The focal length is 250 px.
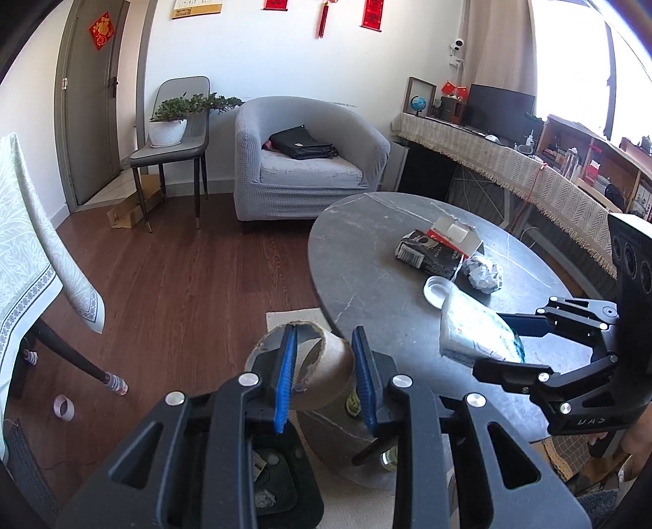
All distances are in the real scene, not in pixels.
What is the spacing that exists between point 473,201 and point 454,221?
5.017 ft

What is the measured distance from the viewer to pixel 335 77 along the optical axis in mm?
1267

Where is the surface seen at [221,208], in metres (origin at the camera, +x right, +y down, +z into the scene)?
(-0.628, -0.378, 1.416)

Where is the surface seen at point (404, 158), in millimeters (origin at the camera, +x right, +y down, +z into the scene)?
(532, -735, 1478)

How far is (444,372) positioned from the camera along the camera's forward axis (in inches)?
6.81

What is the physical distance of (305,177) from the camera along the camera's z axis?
1.046 meters

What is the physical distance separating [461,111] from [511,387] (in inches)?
79.03

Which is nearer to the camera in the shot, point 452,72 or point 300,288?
point 300,288

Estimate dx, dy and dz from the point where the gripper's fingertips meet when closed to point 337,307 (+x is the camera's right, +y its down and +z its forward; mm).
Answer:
(12, -2, 84)

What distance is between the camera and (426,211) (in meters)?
0.433

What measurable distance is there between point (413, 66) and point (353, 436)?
2079 mm

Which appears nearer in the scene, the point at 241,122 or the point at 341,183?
the point at 241,122

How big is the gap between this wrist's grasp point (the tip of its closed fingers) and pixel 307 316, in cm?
75.8

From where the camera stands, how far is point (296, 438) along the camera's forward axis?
1.051 ft

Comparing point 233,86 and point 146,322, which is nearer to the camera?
point 146,322

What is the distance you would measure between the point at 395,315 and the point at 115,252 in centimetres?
137.9

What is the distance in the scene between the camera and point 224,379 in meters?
0.638

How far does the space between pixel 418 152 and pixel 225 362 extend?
161.5cm

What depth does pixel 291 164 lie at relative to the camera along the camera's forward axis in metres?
1.060

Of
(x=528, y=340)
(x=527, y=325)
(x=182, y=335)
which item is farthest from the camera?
(x=182, y=335)

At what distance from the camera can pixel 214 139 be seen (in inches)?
51.93

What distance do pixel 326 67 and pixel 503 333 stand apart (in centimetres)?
171.4

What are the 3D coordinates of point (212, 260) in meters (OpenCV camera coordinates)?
(-0.492, -0.040, 1.037)

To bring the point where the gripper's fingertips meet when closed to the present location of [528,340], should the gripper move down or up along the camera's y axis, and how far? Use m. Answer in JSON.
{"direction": "down", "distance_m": 0.047}

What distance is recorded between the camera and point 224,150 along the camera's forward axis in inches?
54.80

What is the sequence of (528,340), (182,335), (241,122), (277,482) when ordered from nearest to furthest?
(528,340), (277,482), (182,335), (241,122)

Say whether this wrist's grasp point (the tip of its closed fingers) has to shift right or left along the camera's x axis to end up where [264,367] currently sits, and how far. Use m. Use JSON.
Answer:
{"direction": "left", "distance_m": 0.023}
